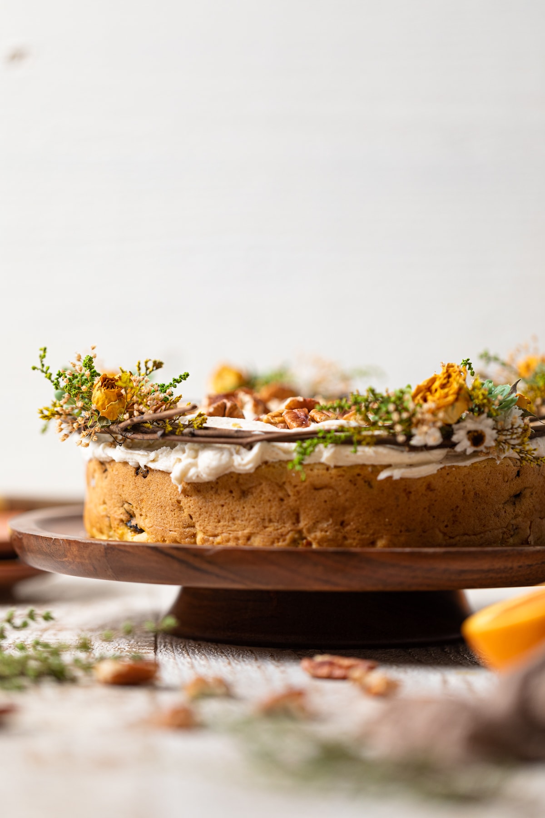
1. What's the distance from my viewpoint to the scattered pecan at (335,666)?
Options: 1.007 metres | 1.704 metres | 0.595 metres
0.595 metres
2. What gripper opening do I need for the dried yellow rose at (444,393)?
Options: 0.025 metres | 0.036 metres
0.025 metres
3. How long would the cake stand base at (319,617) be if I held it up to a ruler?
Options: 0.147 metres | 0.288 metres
0.147 metres
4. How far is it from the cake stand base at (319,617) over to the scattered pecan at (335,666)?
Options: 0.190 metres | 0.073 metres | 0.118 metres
0.073 metres
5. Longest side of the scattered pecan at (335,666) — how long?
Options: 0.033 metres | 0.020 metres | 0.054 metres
0.033 metres
